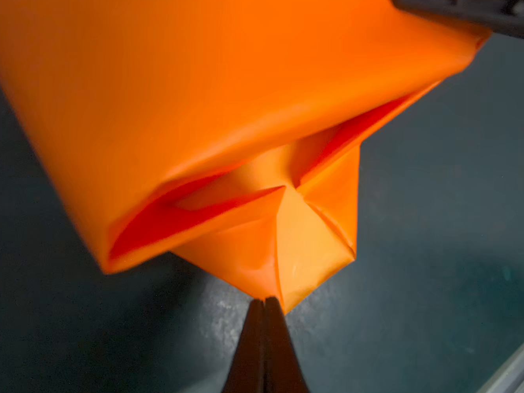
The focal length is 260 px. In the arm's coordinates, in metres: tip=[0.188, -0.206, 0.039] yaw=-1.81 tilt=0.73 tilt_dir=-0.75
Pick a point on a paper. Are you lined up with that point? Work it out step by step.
Paper: pixel (195, 62)
Going straight down, the gripper lands at: (232, 293)
Gap right in the picture ≈ -0.033 m
Gap up in the picture ≈ 0.063 m
Picture right, in the arm's axes = (cos(yaw), sin(yaw)) = (cos(-1.81), sin(-1.81)) = (-0.237, -0.972)
Picture up, in the arm's axes = (-sin(yaw), cos(yaw)) = (0.972, -0.237)
Move = gap right * picture right + gap up * picture up = -0.033 * (-0.237, -0.972) + 0.063 * (0.972, -0.237) = (0.069, 0.017) m
Target = tip + move = (0.188, -0.206) + (0.069, 0.017) = (0.257, -0.189) m
Distance to move = sqrt(0.069^2 + 0.017^2) = 0.071 m
Lined up (within 0.02 m)? 0.071 >= 0.02, so no
